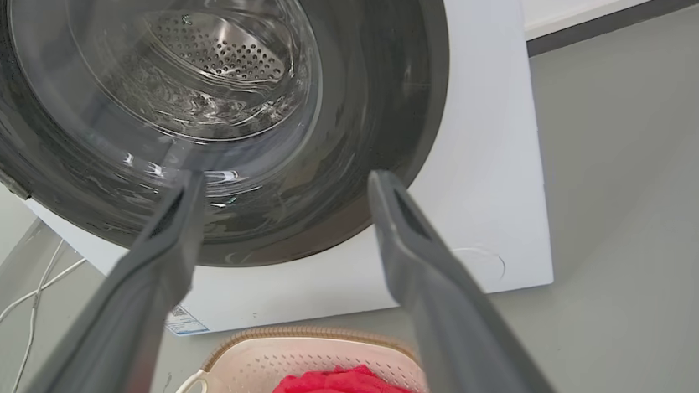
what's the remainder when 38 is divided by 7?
3
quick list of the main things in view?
washing machine, basket, red fabric, white cable, gripper fingers
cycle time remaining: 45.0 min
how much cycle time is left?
There are 45.0 minutes left on the cycle.
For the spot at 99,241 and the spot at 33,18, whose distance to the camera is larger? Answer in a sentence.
Of the spot at 99,241 and the spot at 33,18, the one sitting further away is the spot at 99,241.
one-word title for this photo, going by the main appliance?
Washer
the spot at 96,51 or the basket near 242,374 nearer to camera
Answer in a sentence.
Of the basket near 242,374 and the spot at 96,51, the one nearer the lens is the spot at 96,51.
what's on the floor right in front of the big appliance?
A pale pink basket with red fabric in it is next to the front of the washing machine.
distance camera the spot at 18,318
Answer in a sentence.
The distance between the camera and the spot at 18,318 comes out to 1.039 m.
